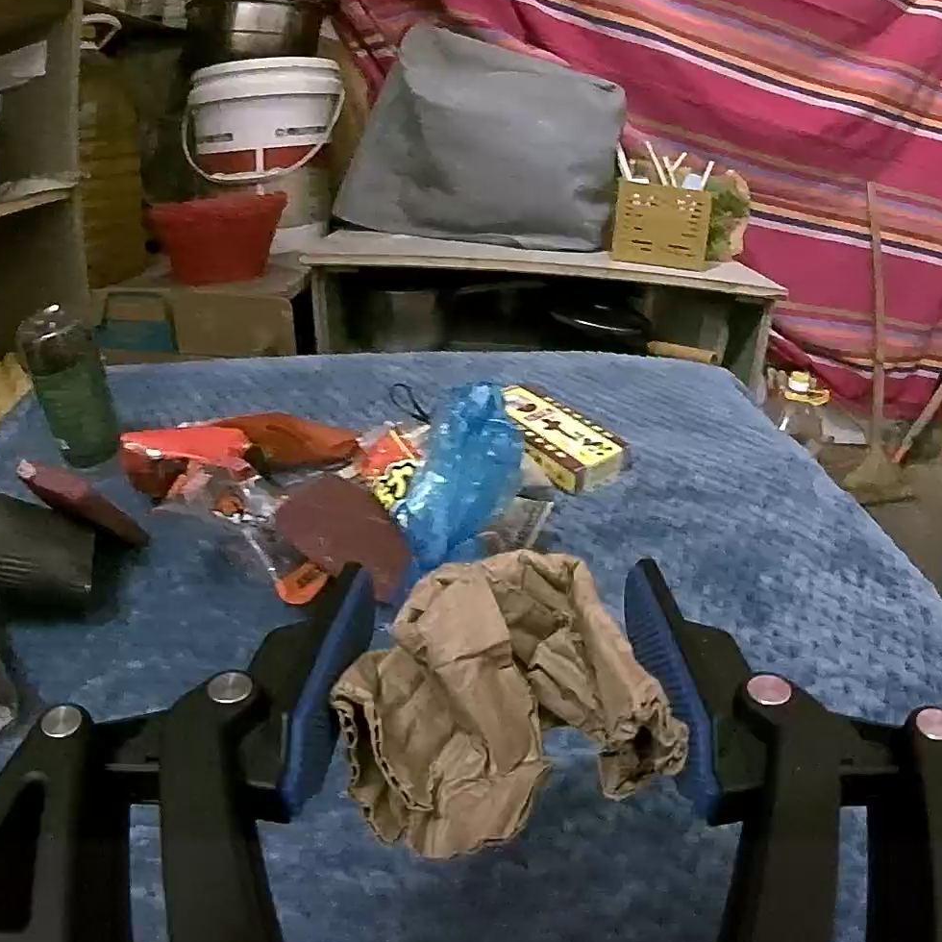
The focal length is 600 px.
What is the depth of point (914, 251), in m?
1.238
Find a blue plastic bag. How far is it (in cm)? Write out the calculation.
Position in the image: (467, 479)
Edge pixels: (423, 463), (510, 500)
Apparent span = sqrt((510 - 423)**2 + (500 - 463)**2) = 95 px
Physical span ~ 4.2 cm
Distance = focal length * physical span / apparent span = 600 * 4.2 / 95 = 26.5 cm
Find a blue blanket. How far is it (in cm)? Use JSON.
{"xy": [505, 921], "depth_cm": 15.0}
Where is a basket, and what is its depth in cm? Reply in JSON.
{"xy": [659, 223], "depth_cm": 86.7}
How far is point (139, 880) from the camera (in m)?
0.140
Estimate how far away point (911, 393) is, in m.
1.395
